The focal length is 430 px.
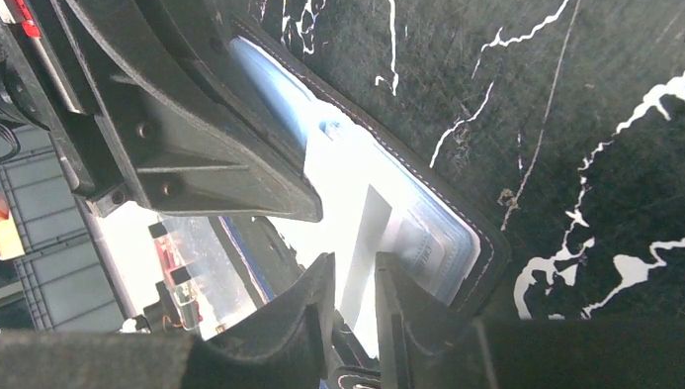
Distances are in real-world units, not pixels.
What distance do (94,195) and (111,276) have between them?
2.37 meters

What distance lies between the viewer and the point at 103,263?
228.5cm

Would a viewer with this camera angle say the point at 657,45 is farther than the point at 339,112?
No

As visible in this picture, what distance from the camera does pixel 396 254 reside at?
5.79 inches

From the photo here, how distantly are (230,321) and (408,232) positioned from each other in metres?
0.49

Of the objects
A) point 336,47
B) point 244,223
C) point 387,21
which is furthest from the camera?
point 244,223

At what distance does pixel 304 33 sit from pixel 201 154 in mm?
64

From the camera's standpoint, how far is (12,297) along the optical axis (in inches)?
96.22

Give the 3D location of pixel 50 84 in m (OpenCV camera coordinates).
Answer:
(-0.110, -0.041, 0.166)

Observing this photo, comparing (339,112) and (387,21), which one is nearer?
(387,21)

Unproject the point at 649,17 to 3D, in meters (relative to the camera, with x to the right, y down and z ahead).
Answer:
(0.052, -0.030, 0.071)

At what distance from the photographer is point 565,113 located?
0.292 ft

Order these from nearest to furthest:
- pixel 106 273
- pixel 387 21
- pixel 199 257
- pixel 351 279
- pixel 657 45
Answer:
pixel 657 45 < pixel 387 21 < pixel 351 279 < pixel 199 257 < pixel 106 273

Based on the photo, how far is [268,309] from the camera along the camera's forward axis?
99 mm

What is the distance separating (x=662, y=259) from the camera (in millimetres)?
82

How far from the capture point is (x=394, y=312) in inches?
3.80

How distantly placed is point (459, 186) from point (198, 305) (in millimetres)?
837

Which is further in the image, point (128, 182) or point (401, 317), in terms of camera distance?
point (128, 182)

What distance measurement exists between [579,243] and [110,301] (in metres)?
2.48

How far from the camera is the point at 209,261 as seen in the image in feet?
1.80

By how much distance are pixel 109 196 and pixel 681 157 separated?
0.20m

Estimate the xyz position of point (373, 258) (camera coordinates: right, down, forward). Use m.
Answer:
(0.012, 0.024, 0.160)

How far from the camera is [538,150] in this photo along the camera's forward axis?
0.10 metres
